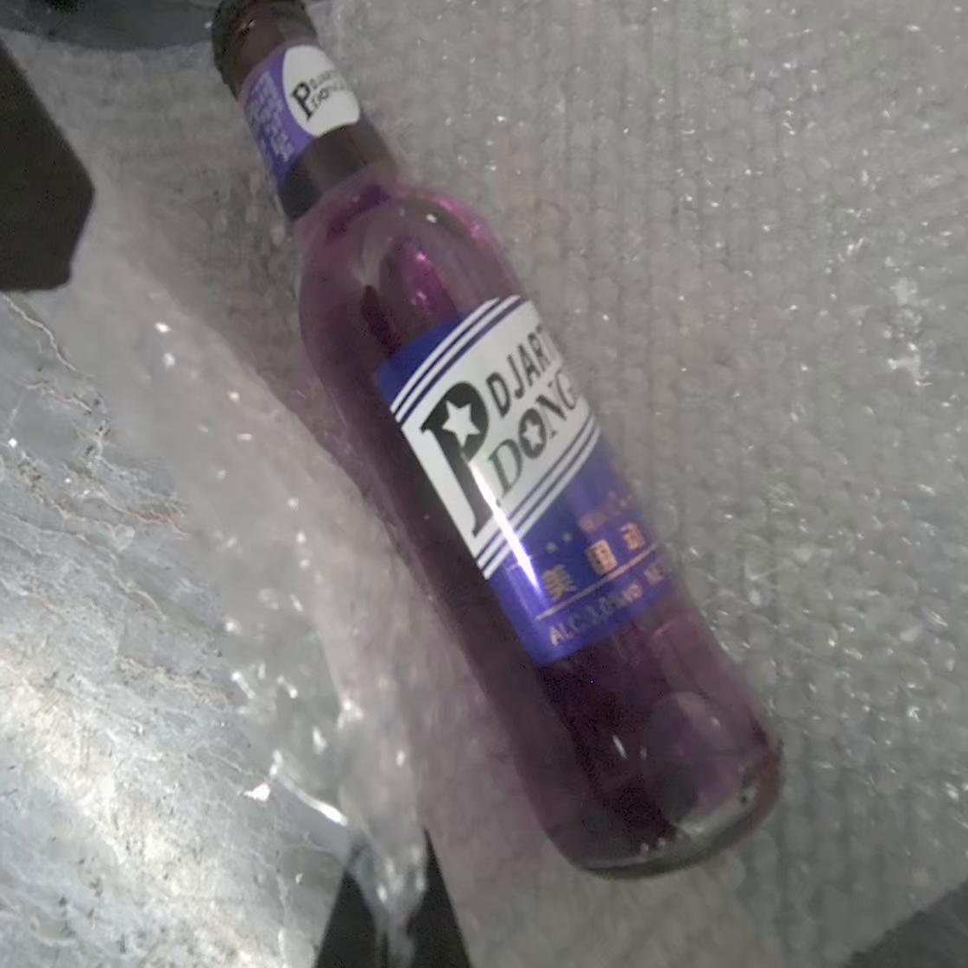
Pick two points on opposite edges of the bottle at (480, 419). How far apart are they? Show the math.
Real size ≈ 4.5 cm
Opposite edges: (376, 478), (566, 372)
Apparent size = √((566 - 376)² + (478 - 372)²) = 218 px
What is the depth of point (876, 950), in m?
0.15
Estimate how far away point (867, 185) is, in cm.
19.7
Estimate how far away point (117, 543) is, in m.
0.16
